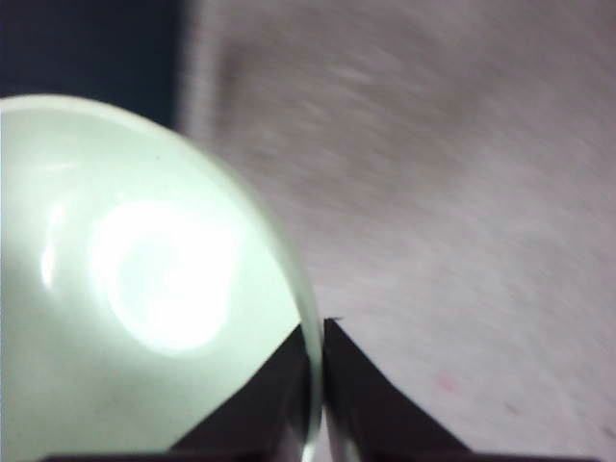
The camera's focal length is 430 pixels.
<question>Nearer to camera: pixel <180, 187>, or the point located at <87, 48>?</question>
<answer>pixel <180, 187></answer>
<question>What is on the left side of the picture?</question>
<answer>It's a smooth, pale greenish-white round object, possibly a plate or bowl.</answer>
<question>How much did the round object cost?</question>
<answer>Can't tell from the photo.</answer>
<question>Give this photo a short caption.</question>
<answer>Pale round object above a mottled surface</answer>
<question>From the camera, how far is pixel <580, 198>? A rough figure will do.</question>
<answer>22 centimeters</answer>
